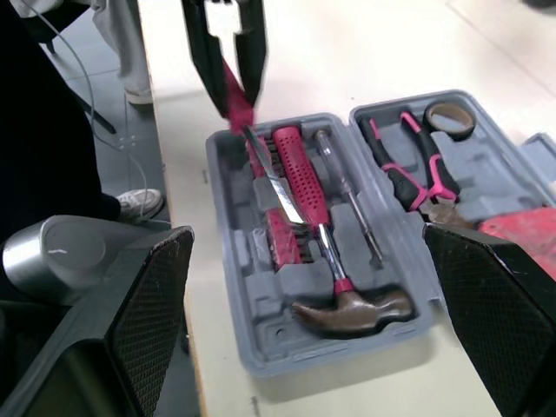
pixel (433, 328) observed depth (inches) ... 8
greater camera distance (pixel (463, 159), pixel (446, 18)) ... pixel (446, 18)
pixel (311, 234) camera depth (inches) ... 10
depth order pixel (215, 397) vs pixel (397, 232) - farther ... pixel (397, 232)
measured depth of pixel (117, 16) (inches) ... 42
